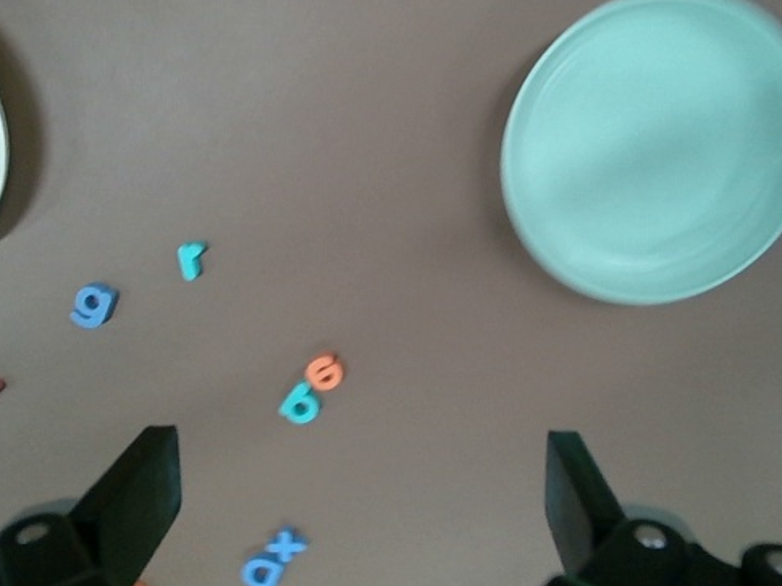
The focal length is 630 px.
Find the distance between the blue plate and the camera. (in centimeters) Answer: 41.2 cm or so.
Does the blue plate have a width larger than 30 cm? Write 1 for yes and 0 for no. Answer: 0
